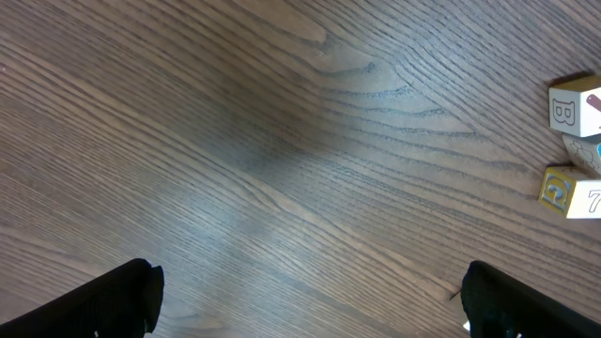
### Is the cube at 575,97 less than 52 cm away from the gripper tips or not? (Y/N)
Y

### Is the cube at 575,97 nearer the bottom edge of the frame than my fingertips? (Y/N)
N

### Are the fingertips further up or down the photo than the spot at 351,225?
down

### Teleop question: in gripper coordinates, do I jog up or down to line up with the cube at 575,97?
up

